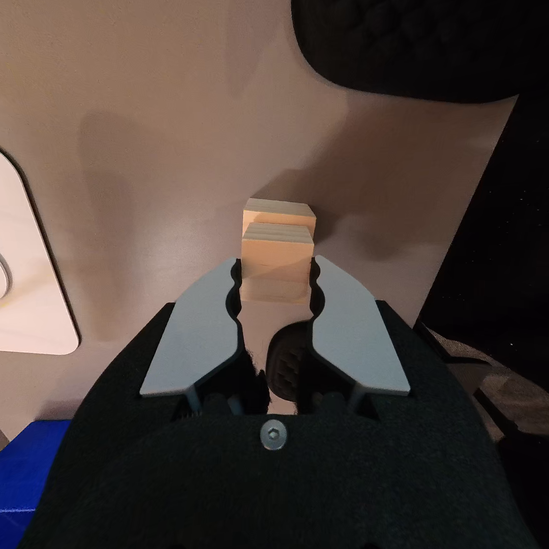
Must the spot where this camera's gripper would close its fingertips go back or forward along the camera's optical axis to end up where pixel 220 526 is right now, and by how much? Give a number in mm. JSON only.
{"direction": "back", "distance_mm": 106}

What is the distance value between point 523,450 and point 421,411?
38.9 cm

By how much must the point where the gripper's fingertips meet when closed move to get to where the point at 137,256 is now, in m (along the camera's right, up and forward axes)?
(-0.134, 0.009, 0.080)

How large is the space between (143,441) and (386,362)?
0.065 metres

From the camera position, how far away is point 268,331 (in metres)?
0.269

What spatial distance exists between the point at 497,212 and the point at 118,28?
0.330 m

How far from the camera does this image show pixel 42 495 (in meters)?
0.045

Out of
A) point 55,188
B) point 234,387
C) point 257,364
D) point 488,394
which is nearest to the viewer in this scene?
point 234,387

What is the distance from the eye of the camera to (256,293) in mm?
137

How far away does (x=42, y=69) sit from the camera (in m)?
0.159

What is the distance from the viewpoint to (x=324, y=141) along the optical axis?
0.594 feet

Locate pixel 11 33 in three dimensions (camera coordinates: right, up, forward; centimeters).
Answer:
(-17.2, 15.7, 15.1)

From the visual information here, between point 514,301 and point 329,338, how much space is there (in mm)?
293

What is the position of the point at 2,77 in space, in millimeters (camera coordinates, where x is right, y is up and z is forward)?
(-190, 137, 161)

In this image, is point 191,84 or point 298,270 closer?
point 298,270

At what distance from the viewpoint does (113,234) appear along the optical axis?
21.4 centimetres

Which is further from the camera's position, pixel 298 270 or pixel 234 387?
pixel 298 270

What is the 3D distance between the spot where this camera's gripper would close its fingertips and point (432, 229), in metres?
0.167

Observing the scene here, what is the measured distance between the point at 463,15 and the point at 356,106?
0.068 meters

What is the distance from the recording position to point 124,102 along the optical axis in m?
0.168

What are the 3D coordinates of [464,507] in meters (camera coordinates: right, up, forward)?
(0.033, -0.040, 0.040)

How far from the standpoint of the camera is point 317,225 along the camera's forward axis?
0.698 feet

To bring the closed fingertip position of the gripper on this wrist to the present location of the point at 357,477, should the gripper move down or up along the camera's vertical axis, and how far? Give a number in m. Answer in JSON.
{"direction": "down", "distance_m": 0.047}

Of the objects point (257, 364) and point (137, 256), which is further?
point (257, 364)

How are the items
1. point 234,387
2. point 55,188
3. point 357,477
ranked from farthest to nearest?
point 55,188 > point 234,387 > point 357,477

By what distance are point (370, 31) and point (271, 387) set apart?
331 mm

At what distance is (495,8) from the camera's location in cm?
13.5
